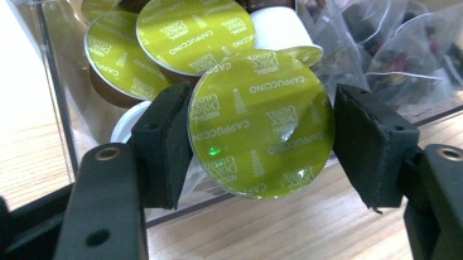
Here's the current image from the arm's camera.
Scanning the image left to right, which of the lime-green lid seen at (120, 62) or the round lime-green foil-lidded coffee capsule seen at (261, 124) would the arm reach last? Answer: The round lime-green foil-lidded coffee capsule.
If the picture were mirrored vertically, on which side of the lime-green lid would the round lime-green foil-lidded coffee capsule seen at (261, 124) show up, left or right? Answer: Right.
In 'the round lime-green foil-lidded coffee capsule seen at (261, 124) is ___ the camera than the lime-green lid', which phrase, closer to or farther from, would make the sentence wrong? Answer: Farther from.
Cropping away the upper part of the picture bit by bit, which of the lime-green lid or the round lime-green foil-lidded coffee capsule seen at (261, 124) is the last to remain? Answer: The round lime-green foil-lidded coffee capsule.
